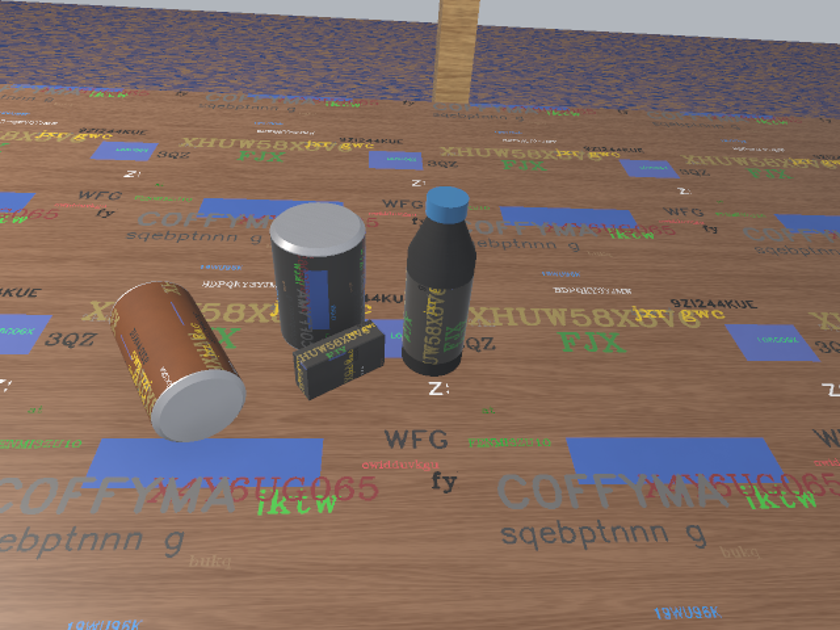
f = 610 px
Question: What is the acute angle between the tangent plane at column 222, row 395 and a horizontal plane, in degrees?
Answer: 90 degrees

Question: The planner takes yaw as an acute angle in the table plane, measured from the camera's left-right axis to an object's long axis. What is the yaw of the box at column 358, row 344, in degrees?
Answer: 37 degrees

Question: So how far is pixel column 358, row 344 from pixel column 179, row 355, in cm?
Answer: 13.3 cm

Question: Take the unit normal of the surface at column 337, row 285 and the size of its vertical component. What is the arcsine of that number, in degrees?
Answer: 0 degrees

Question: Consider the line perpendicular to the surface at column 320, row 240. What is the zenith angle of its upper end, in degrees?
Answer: 0 degrees

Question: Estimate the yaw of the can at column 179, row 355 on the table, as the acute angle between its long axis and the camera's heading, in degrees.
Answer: 37 degrees

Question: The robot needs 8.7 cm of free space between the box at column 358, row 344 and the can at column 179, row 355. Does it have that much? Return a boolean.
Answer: false

